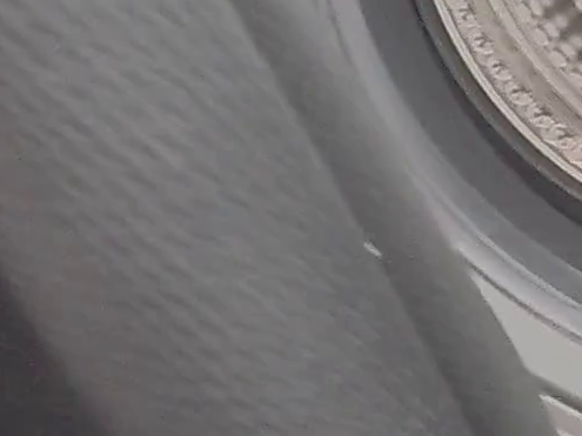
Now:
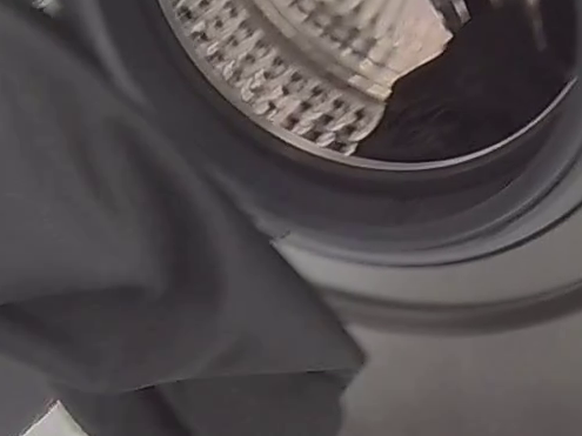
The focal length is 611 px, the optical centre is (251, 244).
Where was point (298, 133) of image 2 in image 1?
out of view
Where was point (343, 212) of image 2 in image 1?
out of view
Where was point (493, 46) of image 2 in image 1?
out of view
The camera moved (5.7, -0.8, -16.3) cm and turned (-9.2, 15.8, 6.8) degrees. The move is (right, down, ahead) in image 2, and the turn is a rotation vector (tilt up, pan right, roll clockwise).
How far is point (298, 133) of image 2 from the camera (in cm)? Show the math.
Match in image 1: out of view, so can't triangulate
Depth by eye: about 48.7 cm
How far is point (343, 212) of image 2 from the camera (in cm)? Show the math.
Match in image 1: out of view, so can't triangulate
Depth by eye: about 42.4 cm
